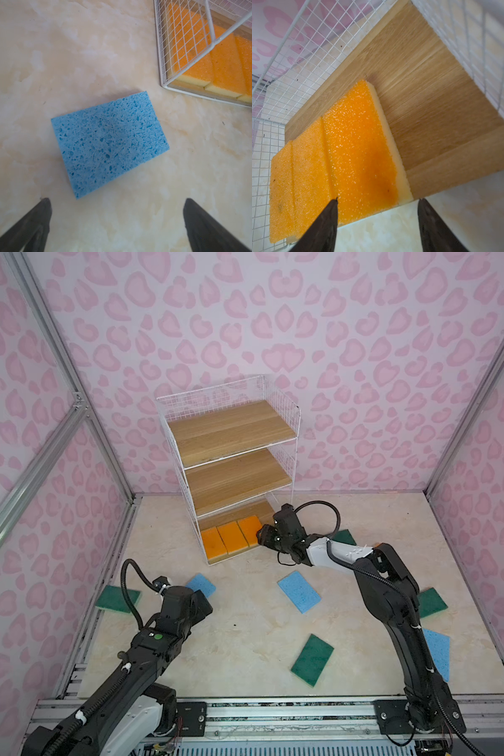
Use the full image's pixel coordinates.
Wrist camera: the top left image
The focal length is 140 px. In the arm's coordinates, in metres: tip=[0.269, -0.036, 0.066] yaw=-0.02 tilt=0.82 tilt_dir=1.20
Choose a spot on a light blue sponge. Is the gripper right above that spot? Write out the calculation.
Light blue sponge: at (109, 141)
Going straight down, the gripper lands at: (95, 194)
Error right in the picture: about 0.009 m
Error up in the picture: about 0.049 m
Picture right, in the arm's axes = (cos(yaw), sin(yaw)) = (cos(-0.02), sin(-0.02)) = (1.000, -0.020)
Picture up, in the arm's axes = (-sin(yaw), cos(yaw)) = (0.020, 1.000)
Move = error right * picture right + error up * picture up = 0.009 * (1.000, -0.020) + 0.049 * (0.020, 1.000) = (0.010, 0.049) m
Target = tip + move = (0.269, -0.036) + (0.010, 0.049) = (0.279, 0.013) m
Distance to move = sqrt(0.010^2 + 0.049^2) = 0.050 m
Lined up (within 0.02 m)? 0.050 >= 0.02, so no
